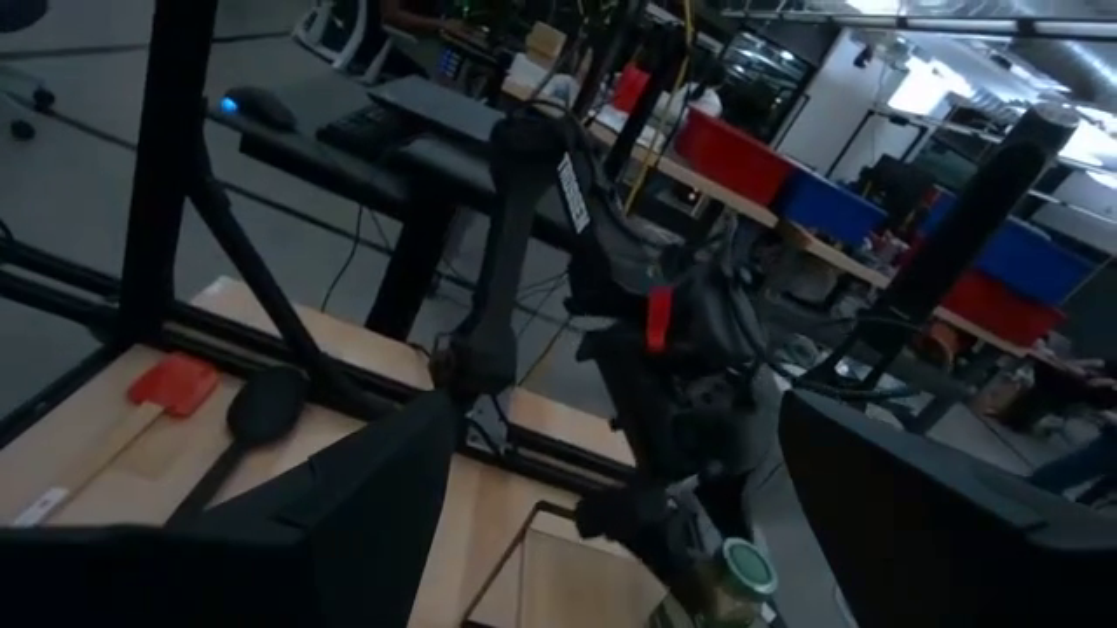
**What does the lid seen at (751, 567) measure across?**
About 4.2 cm across.

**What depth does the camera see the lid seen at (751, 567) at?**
The depth is 39.7 cm.

